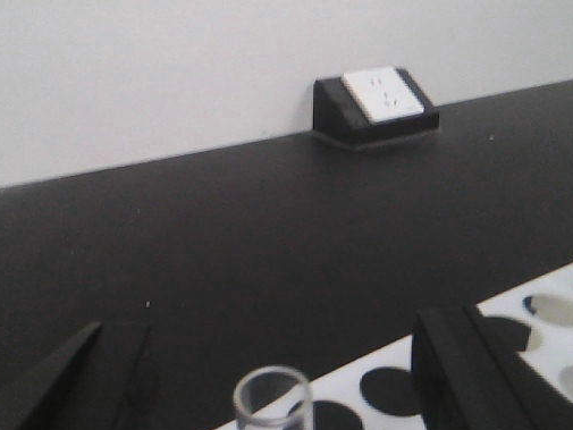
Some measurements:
Say whether point [418, 318] sits closer to the lens than point [318, 132] does. Write 1 for yes and 0 for no. Answer: 1
Which object lies further away from the lens, point [261, 16] or point [116, 246]? Answer: Point [261, 16] is further away.
Using depth, how far is point [261, 16] from point [531, 123]? Answer: ~40.2 cm
If I'm looking through this camera, how far away is point [531, 123]? Answer: Looks like 77.8 cm.
How far do you reckon point [418, 318] is from point [318, 132]? Answer: I get 64.1 cm.
What's the z-distance of point [510, 177] from the camera? Answer: Point [510, 177] sits about 59.8 cm away.
